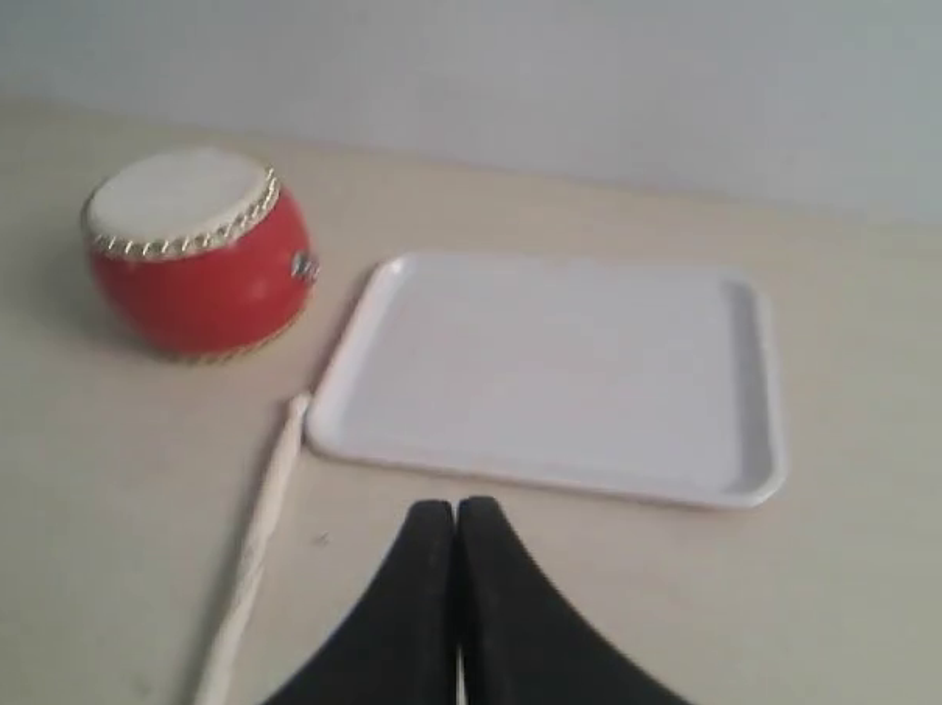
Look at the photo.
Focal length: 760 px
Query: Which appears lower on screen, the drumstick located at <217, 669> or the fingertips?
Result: The drumstick located at <217, 669>
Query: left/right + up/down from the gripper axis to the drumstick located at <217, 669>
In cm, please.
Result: 10.5 cm to the left, 19.9 cm down
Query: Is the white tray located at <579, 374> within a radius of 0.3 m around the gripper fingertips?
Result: No
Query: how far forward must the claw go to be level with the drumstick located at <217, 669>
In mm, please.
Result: 189 mm
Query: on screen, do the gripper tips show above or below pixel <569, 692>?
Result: Above
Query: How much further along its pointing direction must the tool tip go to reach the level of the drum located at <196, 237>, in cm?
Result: 35.0 cm
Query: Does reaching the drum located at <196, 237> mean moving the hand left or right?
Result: Left
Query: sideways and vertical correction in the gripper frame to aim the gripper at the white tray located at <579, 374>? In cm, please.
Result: 8.9 cm to the right, 11.0 cm down
